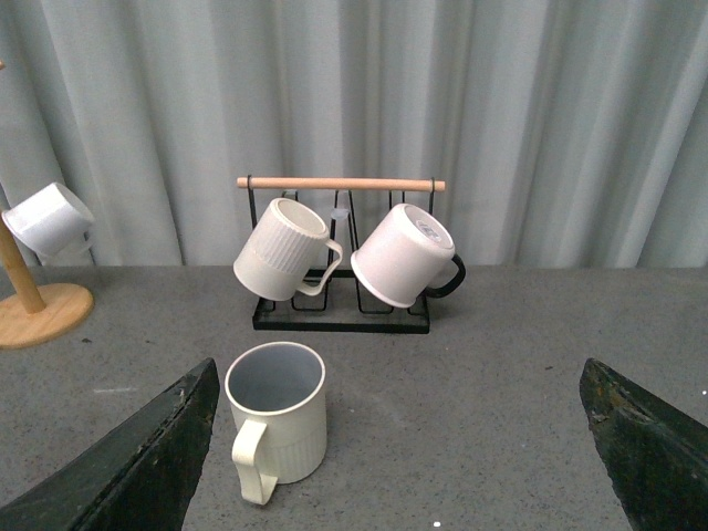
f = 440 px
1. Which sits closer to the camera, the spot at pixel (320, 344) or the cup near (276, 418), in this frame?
the cup near (276, 418)
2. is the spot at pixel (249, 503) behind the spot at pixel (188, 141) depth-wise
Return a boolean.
false
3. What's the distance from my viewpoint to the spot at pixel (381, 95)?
618 millimeters
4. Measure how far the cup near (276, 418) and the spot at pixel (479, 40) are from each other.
531 millimeters
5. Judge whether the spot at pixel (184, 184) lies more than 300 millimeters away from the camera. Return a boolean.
true
